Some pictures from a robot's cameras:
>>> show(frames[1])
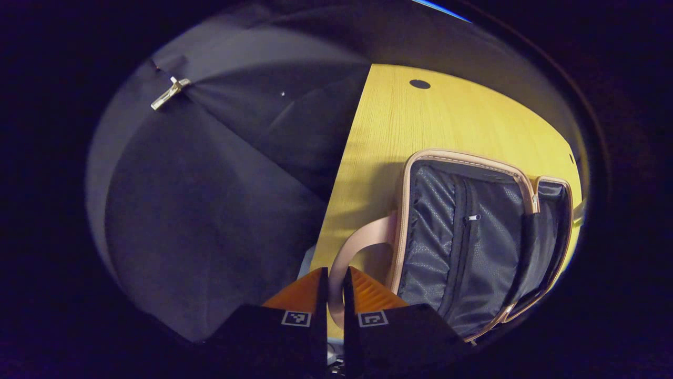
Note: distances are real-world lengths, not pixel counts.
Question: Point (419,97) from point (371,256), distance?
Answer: They're about 32.4 centimeters apart.

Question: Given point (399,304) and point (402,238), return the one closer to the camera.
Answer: It looks like point (399,304) is nearer.

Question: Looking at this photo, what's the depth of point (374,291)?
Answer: That's 9.5 centimeters.

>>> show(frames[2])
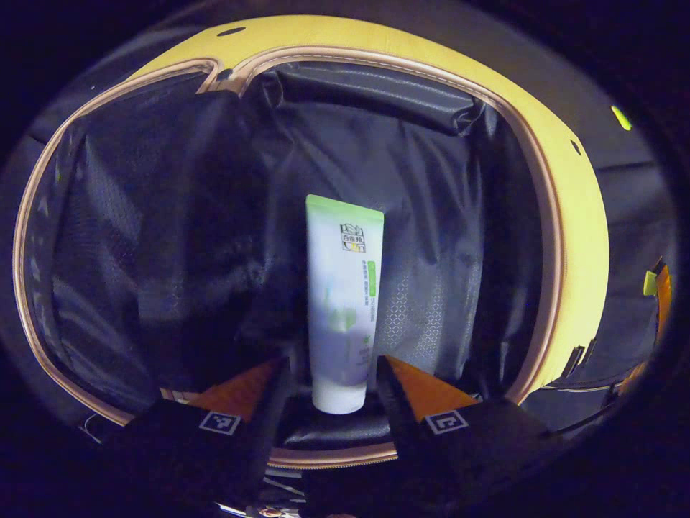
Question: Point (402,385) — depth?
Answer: About 9.7 centimeters from the camera.

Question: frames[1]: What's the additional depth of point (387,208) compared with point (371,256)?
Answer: The gap is 3.0 centimeters.

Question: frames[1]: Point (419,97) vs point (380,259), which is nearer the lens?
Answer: That would be point (380,259).

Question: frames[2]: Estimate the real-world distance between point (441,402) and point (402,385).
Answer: approx 2.5 centimeters

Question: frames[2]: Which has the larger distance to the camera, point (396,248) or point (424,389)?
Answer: Point (396,248) is the more distant one.

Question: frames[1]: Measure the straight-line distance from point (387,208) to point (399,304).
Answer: Just about 13.9 centimeters.

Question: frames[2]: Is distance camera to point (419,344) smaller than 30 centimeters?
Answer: yep

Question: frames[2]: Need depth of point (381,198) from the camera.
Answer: It's about 16.4 centimeters away.

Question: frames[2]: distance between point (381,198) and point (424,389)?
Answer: Straight line: 14.3 centimeters.

